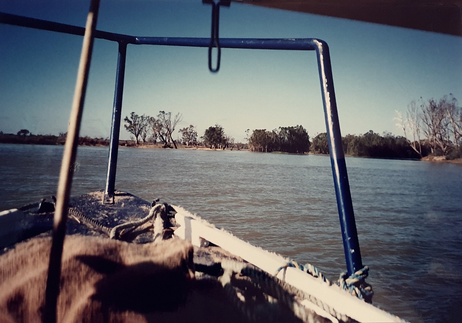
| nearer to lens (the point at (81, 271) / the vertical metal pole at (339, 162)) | The point at (81, 271) |
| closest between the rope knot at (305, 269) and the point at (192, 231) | The rope knot at (305, 269) |
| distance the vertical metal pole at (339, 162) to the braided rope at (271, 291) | 1.7 feet |
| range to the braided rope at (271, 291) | 3.9 feet |
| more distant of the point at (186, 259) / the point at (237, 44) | The point at (237, 44) |
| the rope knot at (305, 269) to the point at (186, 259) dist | 1.4 feet |
